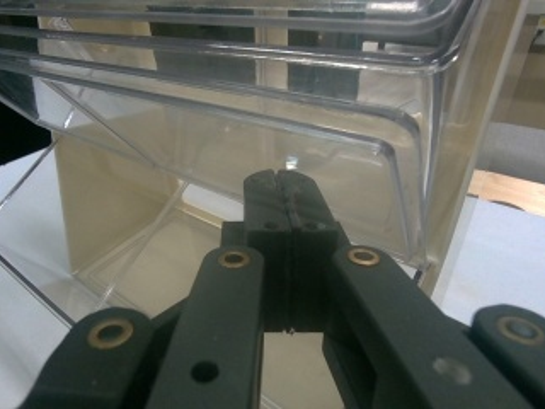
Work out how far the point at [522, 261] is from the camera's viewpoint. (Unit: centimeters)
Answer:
Close to 31.2 centimeters.
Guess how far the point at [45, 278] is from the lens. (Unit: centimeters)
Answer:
I'd say 30.4 centimeters.
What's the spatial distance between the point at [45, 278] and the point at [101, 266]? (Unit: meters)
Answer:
About 0.048 meters.
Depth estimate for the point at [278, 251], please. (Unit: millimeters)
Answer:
About 89 millimeters.
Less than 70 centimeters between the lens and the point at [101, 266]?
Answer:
Yes
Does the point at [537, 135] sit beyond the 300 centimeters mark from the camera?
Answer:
No
